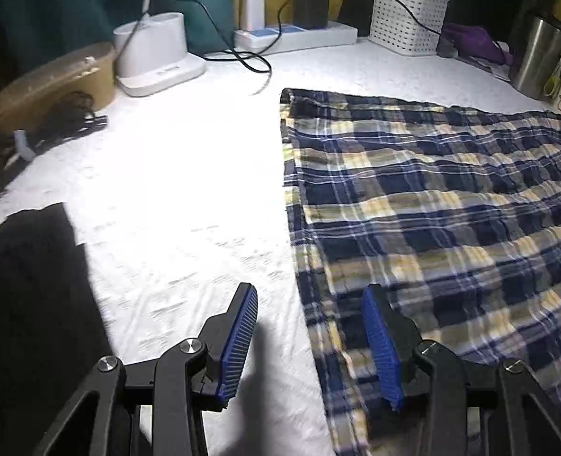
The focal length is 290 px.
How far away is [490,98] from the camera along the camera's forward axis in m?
0.301

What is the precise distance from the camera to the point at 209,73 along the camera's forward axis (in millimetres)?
301

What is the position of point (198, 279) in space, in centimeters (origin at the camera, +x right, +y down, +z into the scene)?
(-4.2, 2.6, 14.4)

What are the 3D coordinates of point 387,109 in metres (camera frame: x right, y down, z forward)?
(0.087, -0.097, 0.213)

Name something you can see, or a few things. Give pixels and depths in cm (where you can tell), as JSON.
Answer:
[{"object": "pants", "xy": [455, 227], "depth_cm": 14.9}, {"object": "steel tumbler", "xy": [538, 52]}, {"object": "bare white table", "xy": [180, 189], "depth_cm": 18.2}, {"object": "white basket", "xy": [407, 19], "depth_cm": 32.2}]

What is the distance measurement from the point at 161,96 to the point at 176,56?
0.260 ft

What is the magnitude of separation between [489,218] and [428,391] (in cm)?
14.0

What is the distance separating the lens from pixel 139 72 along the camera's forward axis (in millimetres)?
278

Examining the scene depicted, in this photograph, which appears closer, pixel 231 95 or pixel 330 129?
pixel 330 129

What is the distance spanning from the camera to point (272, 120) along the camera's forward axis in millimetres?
233

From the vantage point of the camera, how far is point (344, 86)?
11.06 inches

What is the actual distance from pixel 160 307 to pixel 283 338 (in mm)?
63

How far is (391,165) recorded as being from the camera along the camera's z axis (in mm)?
180

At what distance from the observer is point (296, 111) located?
0.208 metres

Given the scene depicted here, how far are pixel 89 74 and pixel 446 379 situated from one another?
0.342 m

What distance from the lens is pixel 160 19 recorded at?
0.848 ft

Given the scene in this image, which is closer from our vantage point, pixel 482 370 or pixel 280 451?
pixel 482 370

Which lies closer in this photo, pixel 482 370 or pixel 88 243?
pixel 482 370
